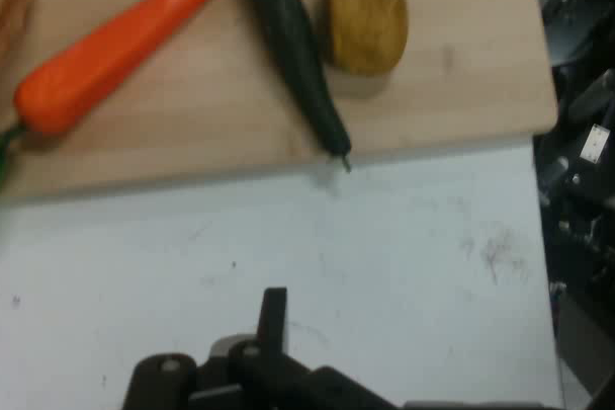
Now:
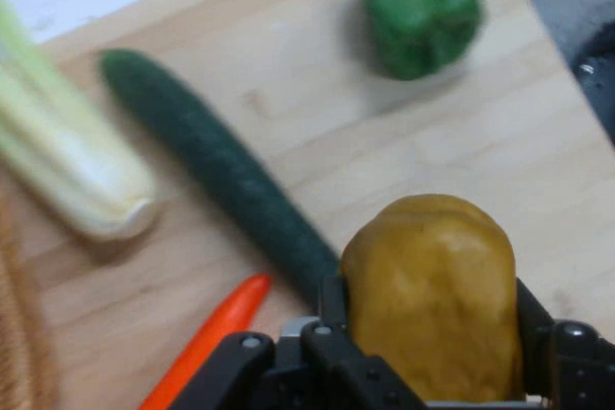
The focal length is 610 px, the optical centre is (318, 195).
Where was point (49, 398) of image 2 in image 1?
[22, 6]
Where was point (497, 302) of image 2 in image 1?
out of view
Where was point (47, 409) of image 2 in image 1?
[19, 11]
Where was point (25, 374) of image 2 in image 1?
out of view
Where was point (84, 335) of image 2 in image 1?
out of view
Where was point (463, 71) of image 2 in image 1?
out of view
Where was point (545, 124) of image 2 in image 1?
out of view
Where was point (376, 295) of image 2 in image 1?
out of view
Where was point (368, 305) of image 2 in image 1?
out of view
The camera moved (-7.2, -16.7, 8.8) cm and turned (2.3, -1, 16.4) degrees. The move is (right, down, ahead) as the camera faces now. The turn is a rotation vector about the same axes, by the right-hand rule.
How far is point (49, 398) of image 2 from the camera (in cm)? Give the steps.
Same point in image 1: (22, 6)
Lens distortion: small
Corrected for the turn = (22, 6) rotated by (-2.3, 1, -16.4) degrees = (0, 121)
Shift in y = 121 - 398 = -277 px
Pixels from centre = 121 - 195 = -74 px
Depth = (focal length * move down - pixels from centre * move ahead) / shift = (610 * (-16.7) - (-74) * 8.8) / (-277) = (-10187 - (-651.2)) / (-277) = -9535.8 / (-277) = 34.4 cm
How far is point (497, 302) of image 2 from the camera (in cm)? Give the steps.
Same point in image 1: out of view, so can't triangulate
Depth by eye ≈ 14.7 cm
